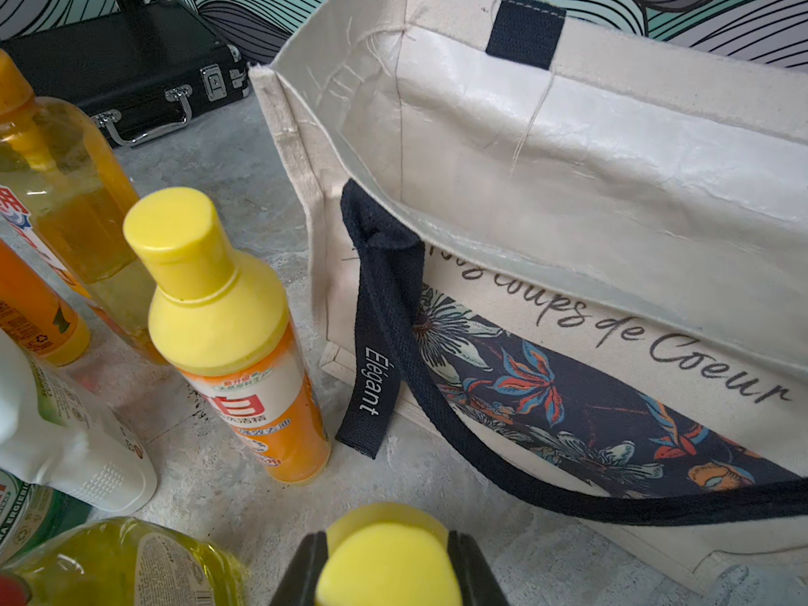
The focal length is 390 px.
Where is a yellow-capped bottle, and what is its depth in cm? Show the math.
Location: (219, 319)
Edge pixels: (185, 375), (283, 287)
Size in the image = √((283 - 185)² + (375 - 287)²) = 132 px
True size ≈ 4.9 cm
Depth = focal length · true size / size in the image = 390 · 4.9 / 132 = 14.5 cm
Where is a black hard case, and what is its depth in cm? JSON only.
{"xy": [123, 61], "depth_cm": 51.4}
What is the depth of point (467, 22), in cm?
23.3
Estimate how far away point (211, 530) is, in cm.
29.4
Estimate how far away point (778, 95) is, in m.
0.190
